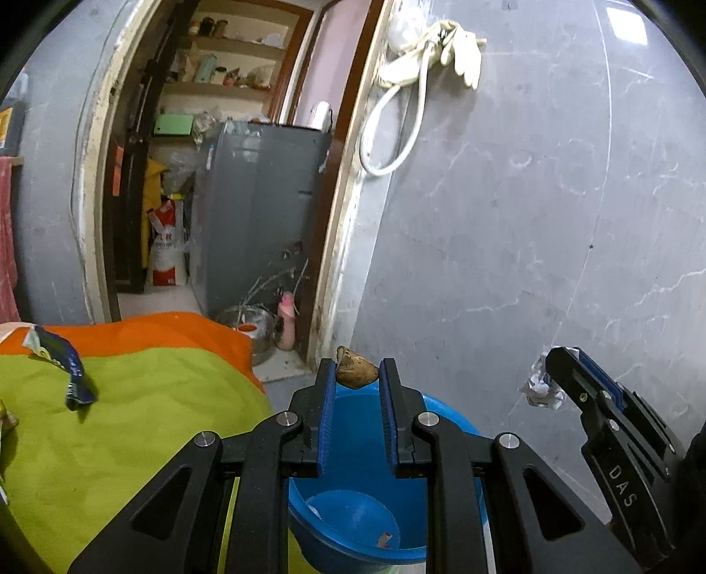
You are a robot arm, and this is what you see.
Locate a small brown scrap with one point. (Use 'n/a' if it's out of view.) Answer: (355, 373)
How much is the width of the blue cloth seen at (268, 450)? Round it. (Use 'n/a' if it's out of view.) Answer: n/a
